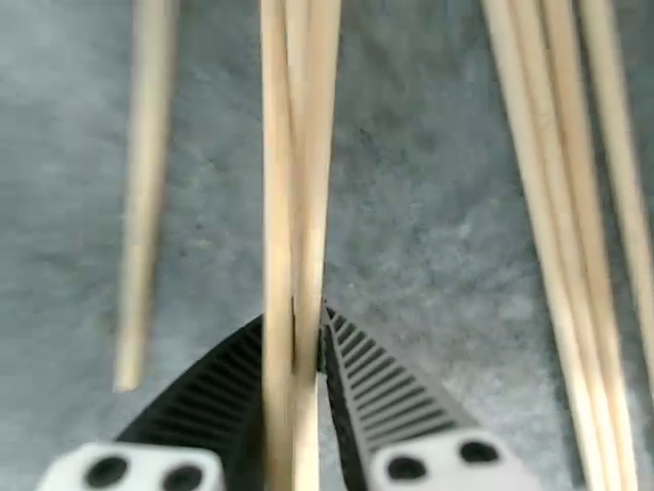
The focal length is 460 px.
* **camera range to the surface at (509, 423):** 158 millimetres
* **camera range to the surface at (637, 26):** 109 millimetres
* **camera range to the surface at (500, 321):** 144 millimetres
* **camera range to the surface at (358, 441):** 82 millimetres
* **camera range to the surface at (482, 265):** 137 millimetres
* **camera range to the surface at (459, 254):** 136 millimetres
